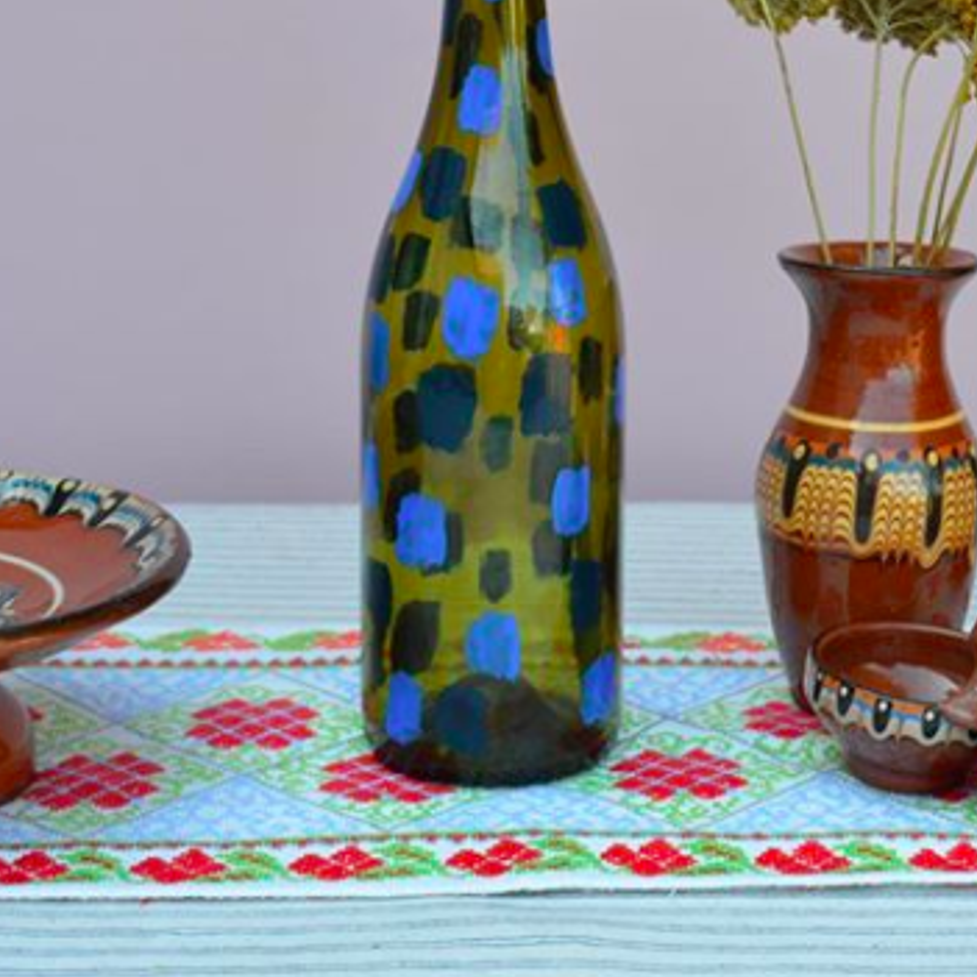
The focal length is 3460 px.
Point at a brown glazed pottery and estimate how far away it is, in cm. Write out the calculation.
Pixel: (872, 455)
Endpoints: (800, 700), (861, 243)
Size in the image = sqrt((861 - 800)^2 + (700 - 243)^2) = 461 px
Physical size: about 14.5 cm
Depth = focal length * physical size / size in the image = 3460 * 14.5 / 461 = 108.8 cm
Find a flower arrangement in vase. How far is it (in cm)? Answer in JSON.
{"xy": [494, 243], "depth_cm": 102.9}
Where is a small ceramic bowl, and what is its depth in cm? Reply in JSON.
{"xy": [919, 691], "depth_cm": 105.9}
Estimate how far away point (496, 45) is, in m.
1.03
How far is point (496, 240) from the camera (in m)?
1.03
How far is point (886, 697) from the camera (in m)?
1.03
